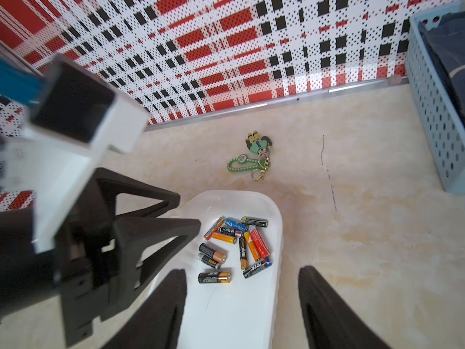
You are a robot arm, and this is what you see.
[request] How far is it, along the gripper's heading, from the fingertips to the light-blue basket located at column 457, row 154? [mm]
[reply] 142 mm.
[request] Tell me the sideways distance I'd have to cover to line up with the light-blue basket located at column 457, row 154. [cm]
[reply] Right 24.2 cm.
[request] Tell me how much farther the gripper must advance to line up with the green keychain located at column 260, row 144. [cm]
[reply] 31.5 cm.
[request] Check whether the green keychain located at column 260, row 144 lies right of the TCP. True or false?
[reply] True.
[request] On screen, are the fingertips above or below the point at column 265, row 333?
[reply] Above.
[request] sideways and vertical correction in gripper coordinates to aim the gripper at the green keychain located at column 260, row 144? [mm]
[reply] Right 38 mm / down 43 mm.
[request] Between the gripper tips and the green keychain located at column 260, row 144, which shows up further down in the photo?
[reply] The gripper tips.
